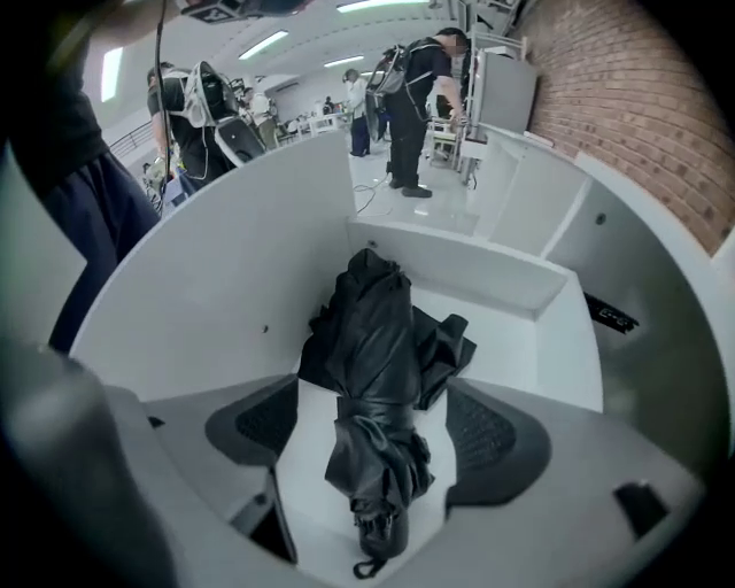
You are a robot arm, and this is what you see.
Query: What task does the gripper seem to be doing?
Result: Picking up or putting down a folded umbrella
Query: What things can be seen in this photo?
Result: A folded black umbrella in a white compartment, gripper fingers, several people, some wearing backpacks, a brick wall and ceiling lights.
Query: please estimate depth for the point at (503, 176)
Result: Approx. 25.6 in.
Query: The umbrella seen at (374, 345) — depth?
Result: Approx. 5.6 in.
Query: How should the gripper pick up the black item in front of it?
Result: Grip it around its bundled middle
Query: Does the point at (291, 337) sit beyond the 3.7 in mark from the camera?
Result: Yep.
Query: Which object, the point at (264, 329) or the point at (214, 355), has more distance to the camera?
Result: The point at (264, 329).
